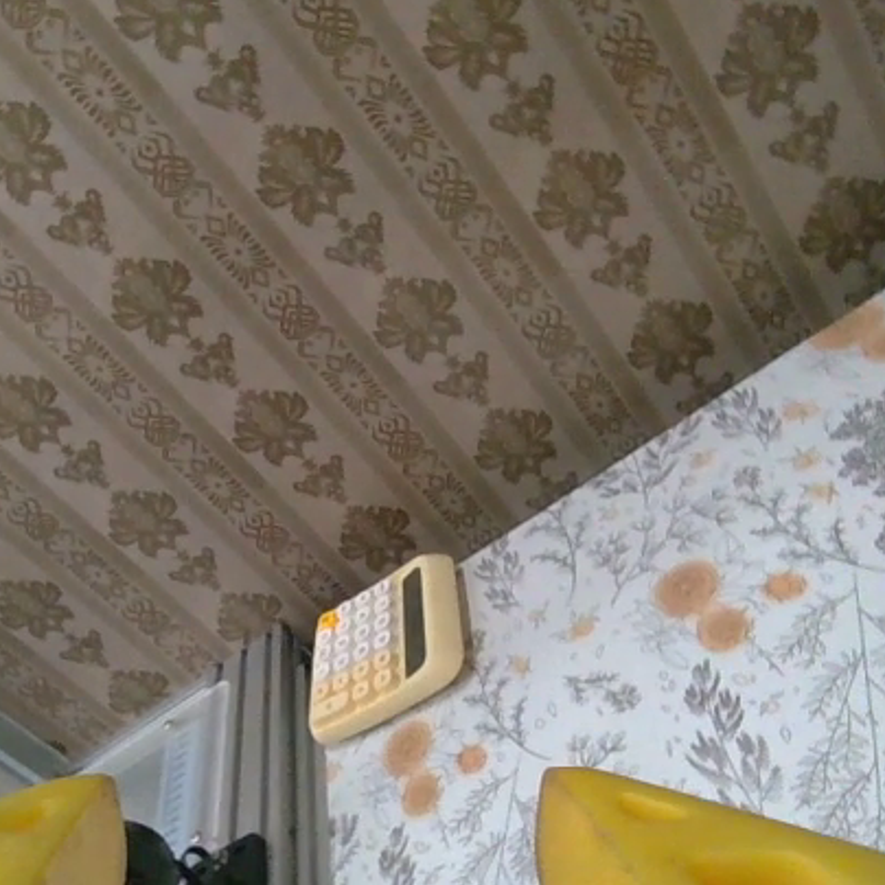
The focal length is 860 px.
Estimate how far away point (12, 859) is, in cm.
7.2
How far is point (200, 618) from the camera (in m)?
0.777
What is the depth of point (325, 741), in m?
0.607
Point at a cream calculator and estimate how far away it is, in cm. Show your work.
Pixel: (388, 649)
Edges: (311, 694), (458, 606)
Size in pixels = sqrt((458 - 311)^2 + (694 - 606)^2) = 171 px
True size ≈ 12.7 cm
Distance = focal length * true size / size in pixels = 860 * 12.7 / 171 = 63.9 cm
